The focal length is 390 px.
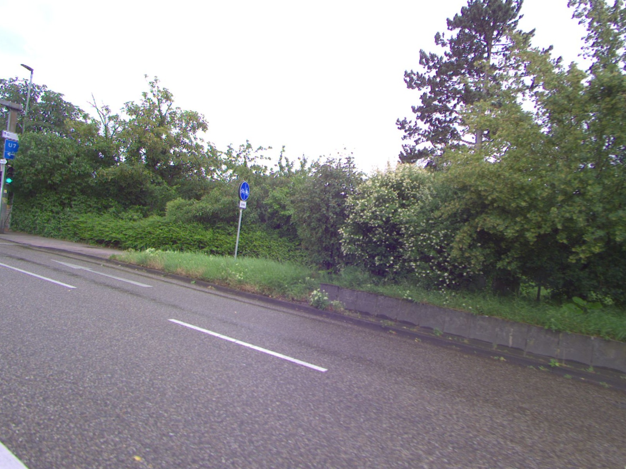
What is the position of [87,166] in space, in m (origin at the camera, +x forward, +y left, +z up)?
(20.01, 11.53, 3.35)

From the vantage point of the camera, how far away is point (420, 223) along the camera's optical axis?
8.65 m

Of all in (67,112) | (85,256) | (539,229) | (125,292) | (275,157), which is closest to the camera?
(539,229)

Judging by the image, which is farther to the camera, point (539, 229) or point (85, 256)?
point (85, 256)

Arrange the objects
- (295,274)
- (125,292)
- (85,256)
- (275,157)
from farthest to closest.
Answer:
(275,157) → (85,256) → (295,274) → (125,292)

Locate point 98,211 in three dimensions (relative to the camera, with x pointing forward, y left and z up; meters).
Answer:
(20.62, 11.36, 1.17)

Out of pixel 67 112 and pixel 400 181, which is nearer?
pixel 400 181

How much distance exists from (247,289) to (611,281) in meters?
8.01

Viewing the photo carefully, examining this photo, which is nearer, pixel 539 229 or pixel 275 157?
pixel 539 229

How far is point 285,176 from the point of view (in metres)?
20.9

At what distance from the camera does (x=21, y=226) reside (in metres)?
21.2

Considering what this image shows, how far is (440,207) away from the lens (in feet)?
27.4

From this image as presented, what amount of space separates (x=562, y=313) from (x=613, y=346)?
899 millimetres

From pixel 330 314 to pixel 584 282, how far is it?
5070 millimetres

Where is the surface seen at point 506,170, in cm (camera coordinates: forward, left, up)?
(715, -360, 115)

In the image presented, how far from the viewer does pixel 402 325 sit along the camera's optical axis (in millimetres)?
8159

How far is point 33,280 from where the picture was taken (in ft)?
26.8

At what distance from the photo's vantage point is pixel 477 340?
24.5ft

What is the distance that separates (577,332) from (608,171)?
111 inches

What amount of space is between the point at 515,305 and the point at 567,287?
1273 mm

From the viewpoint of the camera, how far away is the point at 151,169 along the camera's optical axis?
71.6 ft

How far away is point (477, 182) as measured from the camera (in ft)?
23.6

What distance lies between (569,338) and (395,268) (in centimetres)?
408
